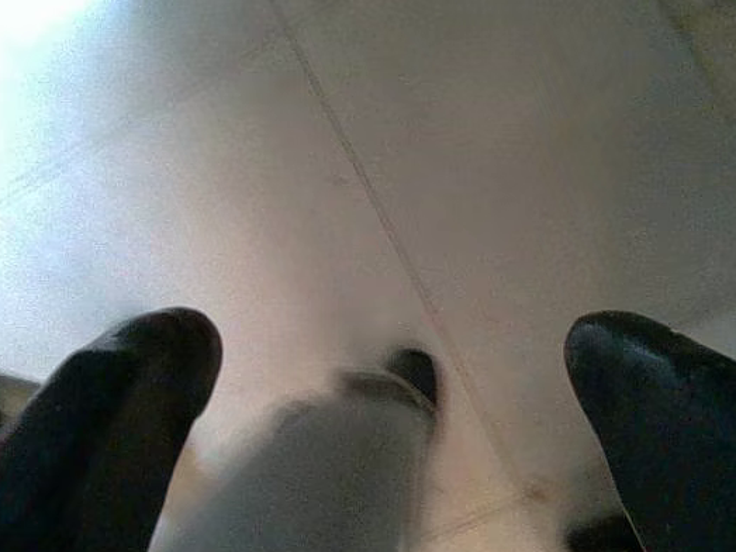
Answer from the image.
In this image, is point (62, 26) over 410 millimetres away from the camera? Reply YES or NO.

YES.

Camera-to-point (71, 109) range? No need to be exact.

603 millimetres.

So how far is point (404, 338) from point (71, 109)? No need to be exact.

436 millimetres.

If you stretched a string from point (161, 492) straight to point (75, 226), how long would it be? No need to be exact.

606 millimetres.

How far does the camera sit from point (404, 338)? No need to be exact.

589 millimetres.

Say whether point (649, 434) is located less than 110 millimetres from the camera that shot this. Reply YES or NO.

YES.

